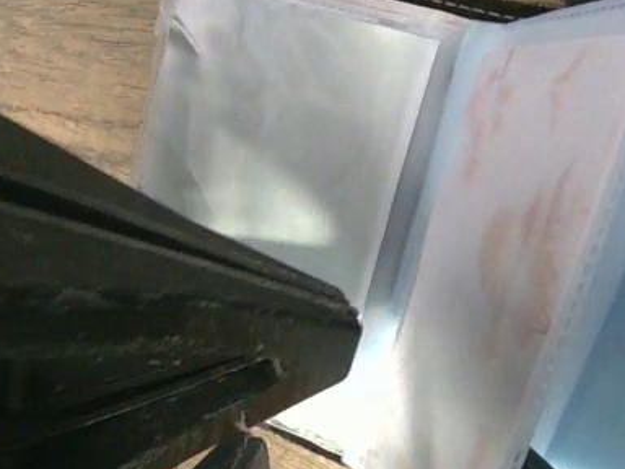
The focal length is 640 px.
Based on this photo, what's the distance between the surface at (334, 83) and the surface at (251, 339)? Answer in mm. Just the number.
58

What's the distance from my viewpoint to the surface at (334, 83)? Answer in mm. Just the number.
130

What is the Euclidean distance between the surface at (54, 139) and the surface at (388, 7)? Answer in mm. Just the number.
133

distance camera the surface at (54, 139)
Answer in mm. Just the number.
214

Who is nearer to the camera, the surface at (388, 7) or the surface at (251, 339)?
surface at (251, 339)

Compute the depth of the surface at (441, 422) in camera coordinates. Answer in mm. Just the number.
93

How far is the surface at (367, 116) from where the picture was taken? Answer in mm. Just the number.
128

